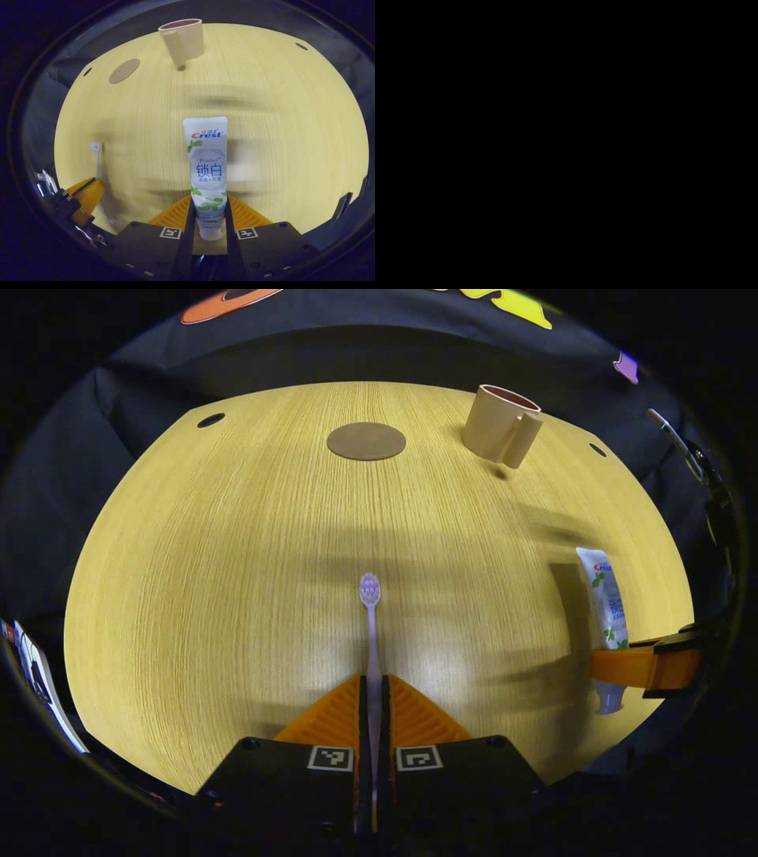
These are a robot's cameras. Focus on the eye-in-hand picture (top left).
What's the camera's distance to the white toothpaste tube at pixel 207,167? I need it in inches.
4.4in
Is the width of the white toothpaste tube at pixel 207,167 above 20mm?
yes
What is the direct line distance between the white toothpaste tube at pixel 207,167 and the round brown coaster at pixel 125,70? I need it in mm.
287mm
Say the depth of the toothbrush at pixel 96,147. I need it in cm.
15.6cm
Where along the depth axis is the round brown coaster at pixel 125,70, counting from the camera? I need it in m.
0.179m
